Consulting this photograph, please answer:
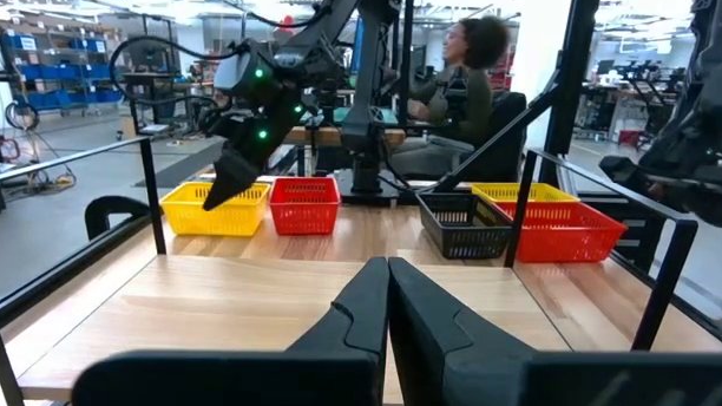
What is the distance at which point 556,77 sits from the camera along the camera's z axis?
70.1 cm

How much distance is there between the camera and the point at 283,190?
0.736 meters

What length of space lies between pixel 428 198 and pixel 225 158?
35.6 cm

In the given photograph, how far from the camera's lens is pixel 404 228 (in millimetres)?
660

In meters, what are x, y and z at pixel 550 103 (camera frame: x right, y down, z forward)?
(0.350, -0.184, 0.709)

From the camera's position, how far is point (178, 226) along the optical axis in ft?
1.986

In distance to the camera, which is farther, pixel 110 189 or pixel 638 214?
pixel 110 189

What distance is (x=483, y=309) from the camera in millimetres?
367

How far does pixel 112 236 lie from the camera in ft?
1.802

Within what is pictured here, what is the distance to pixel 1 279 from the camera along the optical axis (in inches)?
78.71

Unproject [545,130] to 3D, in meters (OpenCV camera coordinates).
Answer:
(0.365, -0.143, 0.758)

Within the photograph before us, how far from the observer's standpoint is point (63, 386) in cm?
29.6

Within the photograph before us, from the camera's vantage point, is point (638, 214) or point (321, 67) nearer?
point (321, 67)

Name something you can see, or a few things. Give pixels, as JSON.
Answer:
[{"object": "seated person", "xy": [483, 104]}]

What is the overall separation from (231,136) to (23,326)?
299 mm

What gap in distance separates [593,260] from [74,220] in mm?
3292

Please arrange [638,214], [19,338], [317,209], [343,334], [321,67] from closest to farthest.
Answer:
[343,334] → [19,338] → [321,67] → [317,209] → [638,214]

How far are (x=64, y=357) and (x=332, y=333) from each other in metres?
0.396
